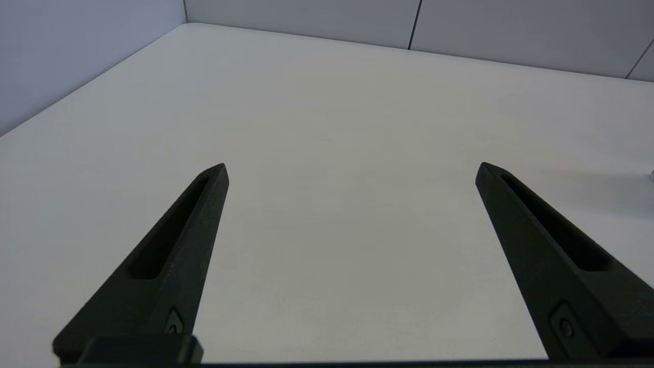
What distance separates the point at <106, 131> from the camera? Round it.
Answer: 31 cm
How much further from the lens than the point at <361, 153> is the point at <537, 28>? Round it.
Answer: 23 cm
23 cm — is the point at <460, 41> closer than that to the camera?
Answer: No
Find the distance between the point at <77, 279> and the camera. Round it.
Answer: 19 cm
